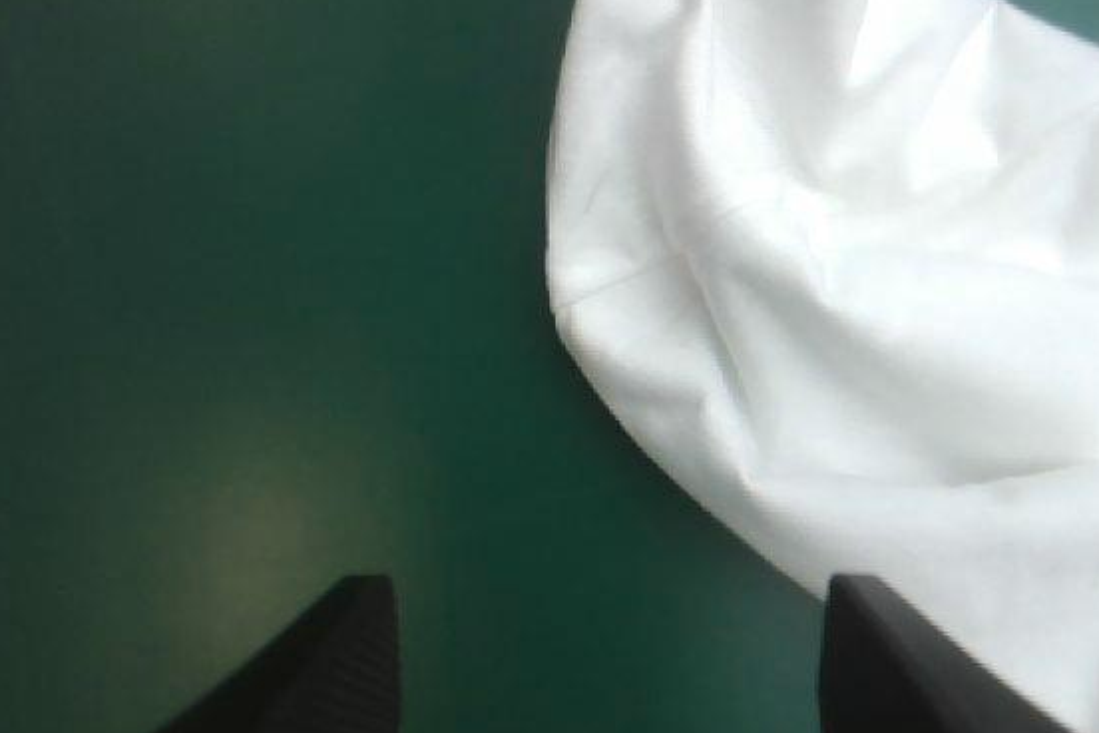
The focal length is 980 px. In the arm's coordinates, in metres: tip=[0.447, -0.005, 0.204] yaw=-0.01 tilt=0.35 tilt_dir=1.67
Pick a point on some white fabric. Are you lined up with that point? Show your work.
White fabric: at (900, 253)
Where the gripper would land: (633, 509)
Gap right in the picture ≈ 0.062 m
Gap up in the picture ≈ 0.058 m
Picture right, in the arm's axes = (cos(yaw), sin(yaw)) = (cos(-0.01), sin(-0.01)) = (1.000, -0.010)
Picture up, in the arm's axes = (-sin(yaw), cos(yaw)) = (0.010, 1.000)
Move = gap right · picture right + gap up · picture up = 0.062 · (1.000, -0.010) + 0.058 · (0.010, 1.000) = (0.063, 0.057) m
Target = tip + move = (0.447, -0.005) + (0.063, 0.057) = (0.510, 0.052) m
Length of the move = √(0.063² + 0.057²) = 0.085 m
Lined up (within 0.02 m)? 0.085 ≥ 0.02, so no
